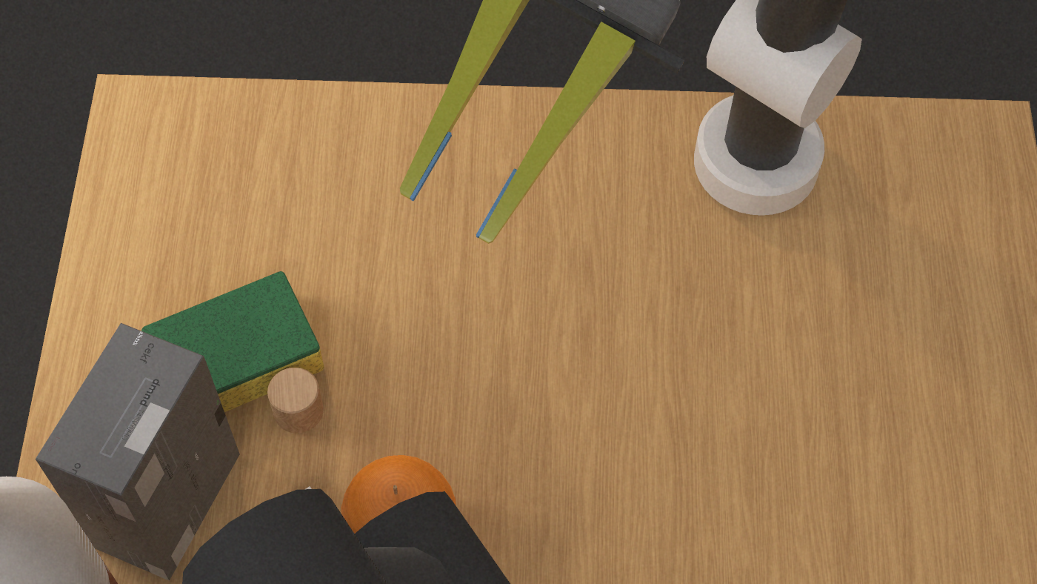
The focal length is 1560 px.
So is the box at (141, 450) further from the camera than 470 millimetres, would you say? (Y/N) Y.
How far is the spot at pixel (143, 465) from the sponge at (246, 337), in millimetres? 186 millimetres.
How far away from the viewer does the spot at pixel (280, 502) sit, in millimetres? 756 millimetres.
